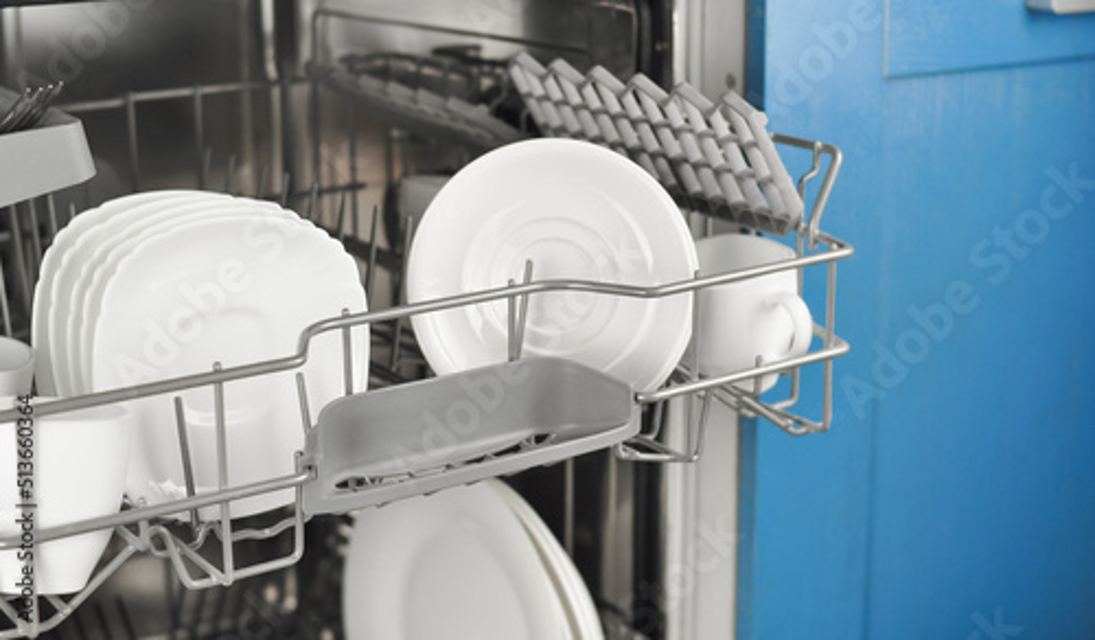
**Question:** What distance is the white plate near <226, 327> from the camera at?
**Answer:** 1.21 metres.

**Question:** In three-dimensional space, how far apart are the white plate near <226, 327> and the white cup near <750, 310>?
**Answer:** They're about 0.33 metres apart.

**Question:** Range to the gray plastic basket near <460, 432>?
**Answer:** I'd say 1.20 metres.

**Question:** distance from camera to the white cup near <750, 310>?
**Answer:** Close to 1.33 metres.

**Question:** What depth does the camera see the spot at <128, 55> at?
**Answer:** 1.40 metres from the camera.

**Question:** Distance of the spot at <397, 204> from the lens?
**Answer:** Looks like 1.53 metres.

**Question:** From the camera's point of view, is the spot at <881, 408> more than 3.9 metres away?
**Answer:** No

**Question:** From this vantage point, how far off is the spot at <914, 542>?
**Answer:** Close to 1.67 metres.

